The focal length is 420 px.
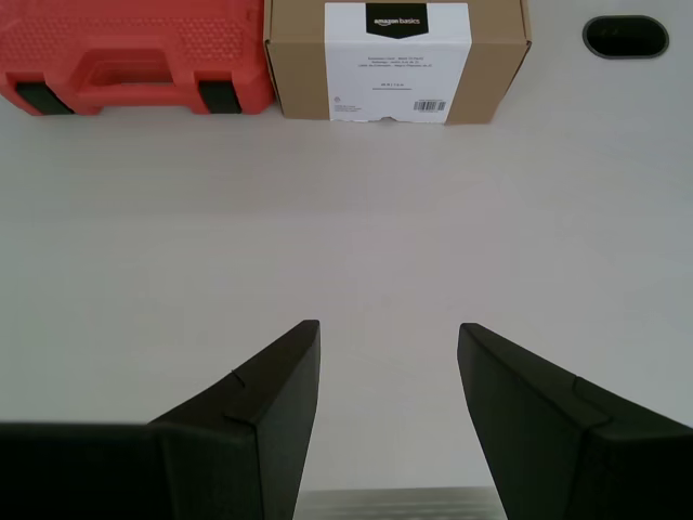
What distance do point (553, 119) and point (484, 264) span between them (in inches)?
6.99

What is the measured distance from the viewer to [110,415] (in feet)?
1.199

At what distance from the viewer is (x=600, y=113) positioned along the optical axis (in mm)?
437

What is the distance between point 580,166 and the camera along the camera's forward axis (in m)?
0.422

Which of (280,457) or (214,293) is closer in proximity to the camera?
(280,457)

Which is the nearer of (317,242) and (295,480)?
(295,480)

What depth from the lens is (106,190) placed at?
0.415 m

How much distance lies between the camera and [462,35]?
0.329 m

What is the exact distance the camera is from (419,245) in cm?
40.2

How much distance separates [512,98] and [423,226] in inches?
6.90

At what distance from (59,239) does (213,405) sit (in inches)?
17.08

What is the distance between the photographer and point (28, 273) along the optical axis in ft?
1.295

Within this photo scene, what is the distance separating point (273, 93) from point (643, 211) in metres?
0.386

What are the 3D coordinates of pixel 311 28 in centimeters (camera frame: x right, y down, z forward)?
(-3.4, -18.6, 33.1)

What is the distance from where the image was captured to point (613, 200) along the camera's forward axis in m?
0.413

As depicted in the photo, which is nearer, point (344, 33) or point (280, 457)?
point (280, 457)

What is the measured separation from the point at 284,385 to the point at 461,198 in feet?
1.225

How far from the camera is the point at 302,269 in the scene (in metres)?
0.397

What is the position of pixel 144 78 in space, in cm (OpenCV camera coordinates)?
(-20.9, -18.3, 41.4)

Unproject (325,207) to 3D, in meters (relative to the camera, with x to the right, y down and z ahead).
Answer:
(-0.028, -0.053, 0.413)

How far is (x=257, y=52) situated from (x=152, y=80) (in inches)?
4.87
